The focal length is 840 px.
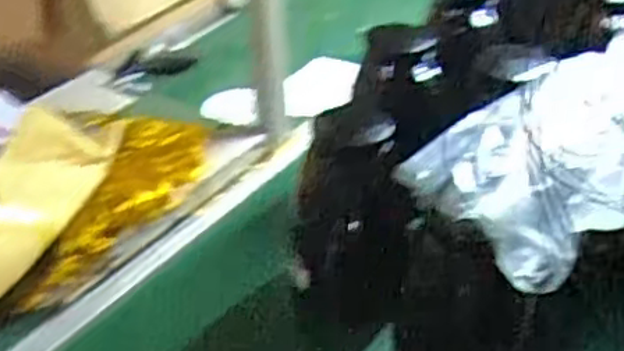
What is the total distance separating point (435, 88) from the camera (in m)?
1.025

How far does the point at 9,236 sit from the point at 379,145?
400 millimetres

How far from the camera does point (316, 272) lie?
2.878ft

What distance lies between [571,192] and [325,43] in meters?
0.963

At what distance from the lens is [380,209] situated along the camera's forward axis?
0.829 metres

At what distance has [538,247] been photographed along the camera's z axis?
0.679 metres

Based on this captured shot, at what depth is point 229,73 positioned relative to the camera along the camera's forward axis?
4.853ft

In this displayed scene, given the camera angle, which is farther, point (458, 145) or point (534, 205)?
point (458, 145)

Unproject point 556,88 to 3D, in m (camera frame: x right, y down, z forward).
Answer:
(0.235, -0.084, 0.820)

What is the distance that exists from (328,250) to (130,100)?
0.550 metres

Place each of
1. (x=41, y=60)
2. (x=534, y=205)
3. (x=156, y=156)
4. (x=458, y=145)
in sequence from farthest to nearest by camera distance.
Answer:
(x=41, y=60) > (x=156, y=156) > (x=458, y=145) > (x=534, y=205)

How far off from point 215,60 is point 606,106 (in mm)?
788

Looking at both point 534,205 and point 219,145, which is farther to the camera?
point 219,145

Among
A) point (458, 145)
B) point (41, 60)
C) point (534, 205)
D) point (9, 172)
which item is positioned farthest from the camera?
point (41, 60)

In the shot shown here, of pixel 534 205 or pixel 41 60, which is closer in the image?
pixel 534 205

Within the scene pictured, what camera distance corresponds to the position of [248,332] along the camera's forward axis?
90.4cm

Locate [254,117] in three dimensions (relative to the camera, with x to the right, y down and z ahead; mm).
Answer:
(-86, -86, 1239)

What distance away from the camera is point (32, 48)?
1.436m

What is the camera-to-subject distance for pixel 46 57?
1472 mm

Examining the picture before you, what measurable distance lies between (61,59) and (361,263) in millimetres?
826

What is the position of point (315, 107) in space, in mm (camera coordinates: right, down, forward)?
(5, -110, 1367)

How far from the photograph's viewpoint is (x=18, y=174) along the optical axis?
0.892m

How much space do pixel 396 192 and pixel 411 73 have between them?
229 millimetres
